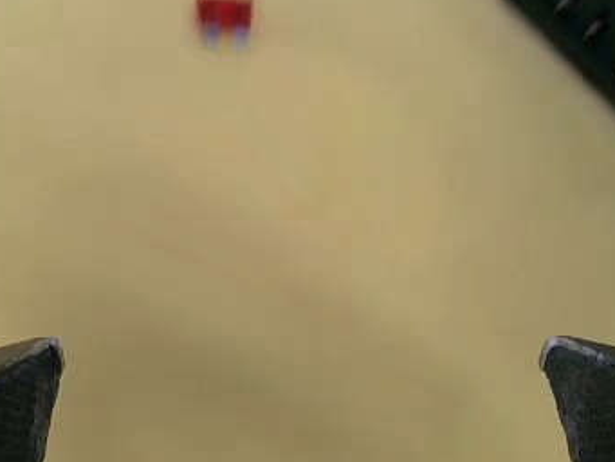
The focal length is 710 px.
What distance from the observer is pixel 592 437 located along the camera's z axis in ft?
0.30

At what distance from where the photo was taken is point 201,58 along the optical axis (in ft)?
0.77

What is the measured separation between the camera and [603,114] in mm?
261

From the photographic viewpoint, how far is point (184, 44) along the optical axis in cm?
23.7

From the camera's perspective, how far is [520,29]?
27.7 cm

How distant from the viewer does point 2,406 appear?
0.244ft

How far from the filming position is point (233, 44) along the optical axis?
241 millimetres

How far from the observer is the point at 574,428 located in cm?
9.7
